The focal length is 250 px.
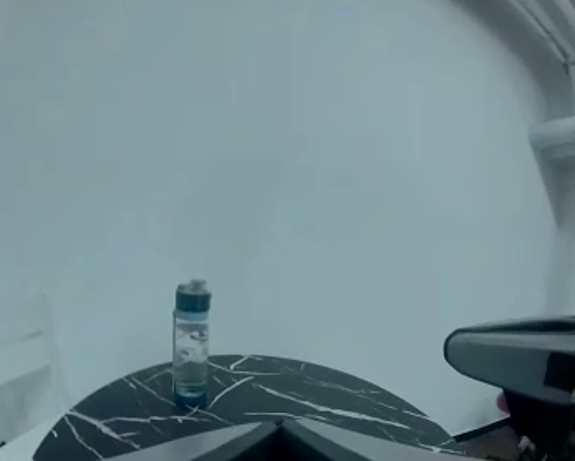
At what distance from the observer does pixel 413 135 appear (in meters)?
1.00

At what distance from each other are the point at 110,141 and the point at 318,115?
2.287 ft

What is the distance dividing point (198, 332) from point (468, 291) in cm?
123.8

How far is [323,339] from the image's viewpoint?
84.7cm

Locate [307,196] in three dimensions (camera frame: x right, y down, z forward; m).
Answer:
(0.067, -0.117, 0.869)

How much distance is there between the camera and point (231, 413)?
0.41 meters

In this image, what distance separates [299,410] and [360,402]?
17.0cm

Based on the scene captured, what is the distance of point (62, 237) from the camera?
25.32 inches

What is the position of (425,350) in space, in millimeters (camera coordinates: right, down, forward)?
(641, 521, 970)

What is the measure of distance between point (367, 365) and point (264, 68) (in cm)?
118.3

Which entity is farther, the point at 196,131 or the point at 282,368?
the point at 196,131

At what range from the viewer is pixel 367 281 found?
2.980ft

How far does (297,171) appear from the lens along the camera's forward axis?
0.86m

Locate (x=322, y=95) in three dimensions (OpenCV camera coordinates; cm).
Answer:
(12.5, -49.7, 90.3)

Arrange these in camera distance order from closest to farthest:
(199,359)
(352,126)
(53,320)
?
(199,359) → (53,320) → (352,126)

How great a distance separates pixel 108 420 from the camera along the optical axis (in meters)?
0.31

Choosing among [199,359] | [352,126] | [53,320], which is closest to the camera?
[199,359]

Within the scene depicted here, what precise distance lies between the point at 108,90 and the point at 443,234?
4.557 feet

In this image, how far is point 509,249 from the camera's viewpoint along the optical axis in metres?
1.17

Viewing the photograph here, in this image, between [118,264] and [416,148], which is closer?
[118,264]

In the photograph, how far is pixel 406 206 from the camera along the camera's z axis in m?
0.97

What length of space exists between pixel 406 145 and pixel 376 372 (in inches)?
37.30
